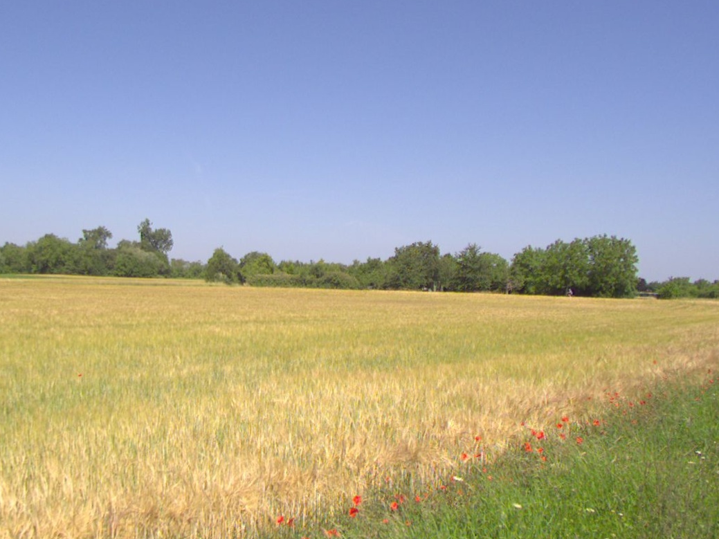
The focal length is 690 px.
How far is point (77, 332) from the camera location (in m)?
17.8

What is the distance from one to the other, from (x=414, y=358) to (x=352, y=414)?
7850mm

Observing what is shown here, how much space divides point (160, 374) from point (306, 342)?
757 centimetres

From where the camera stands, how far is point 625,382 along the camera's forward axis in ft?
37.7

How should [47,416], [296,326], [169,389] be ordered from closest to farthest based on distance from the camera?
[47,416]
[169,389]
[296,326]

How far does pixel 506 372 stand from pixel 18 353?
965 centimetres

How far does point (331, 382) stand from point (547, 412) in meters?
3.72

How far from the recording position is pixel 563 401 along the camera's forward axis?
353 inches

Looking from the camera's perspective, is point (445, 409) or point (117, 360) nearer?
point (445, 409)

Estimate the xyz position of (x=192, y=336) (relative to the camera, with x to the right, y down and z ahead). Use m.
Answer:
(-4.51, 1.73, 18.08)

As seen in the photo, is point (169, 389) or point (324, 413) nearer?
point (324, 413)

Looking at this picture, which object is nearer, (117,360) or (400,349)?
(117,360)

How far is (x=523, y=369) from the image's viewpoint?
13242mm

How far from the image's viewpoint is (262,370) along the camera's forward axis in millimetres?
13230

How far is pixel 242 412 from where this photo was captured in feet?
28.6

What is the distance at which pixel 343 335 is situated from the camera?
21.4 meters

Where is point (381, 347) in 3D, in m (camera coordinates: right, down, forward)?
(0.54, 1.98, 18.29)

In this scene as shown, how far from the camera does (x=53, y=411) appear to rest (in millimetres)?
8597

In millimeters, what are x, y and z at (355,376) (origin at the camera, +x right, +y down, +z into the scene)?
(-96, 1839, 12333)

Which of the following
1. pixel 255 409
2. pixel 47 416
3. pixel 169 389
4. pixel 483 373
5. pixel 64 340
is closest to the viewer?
pixel 47 416

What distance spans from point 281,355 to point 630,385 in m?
6.89

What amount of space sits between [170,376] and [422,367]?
216 inches

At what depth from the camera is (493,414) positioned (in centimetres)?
809
